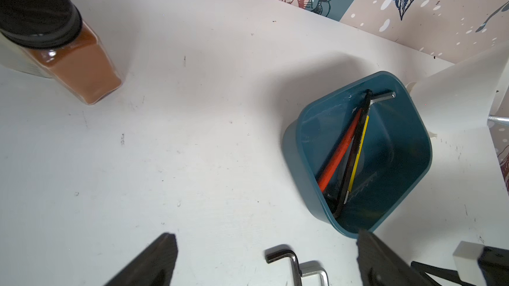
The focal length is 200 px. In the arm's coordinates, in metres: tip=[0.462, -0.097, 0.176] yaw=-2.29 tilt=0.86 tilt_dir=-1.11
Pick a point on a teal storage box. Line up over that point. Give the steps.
Teal storage box: at (395, 159)
Going straight down, the gripper lands at: (213, 212)
Offset right in the picture ≈ 0.317 m
Offset up in the picture ≈ 0.075 m
Picture right, in the arm's axes = (cos(yaw), sin(yaw)) = (cos(-2.29), sin(-2.29)) = (-0.659, -0.752)
Picture up, in the arm's axes = (-sin(yaw), cos(yaw)) = (0.752, -0.659)
Move = offset right × picture right + offset up × picture up = 0.317 × (-0.659, -0.752) + 0.075 × (0.752, -0.659) = (-0.153, -0.288) m
Target = tip + move = (0.462, -0.097) + (-0.153, -0.288) = (0.309, -0.385) m
Distance to move = √((-0.153)² + (-0.288)²) = 0.326 m
Lined up already (within 0.02 m)? 0.326 ≥ 0.02, so no
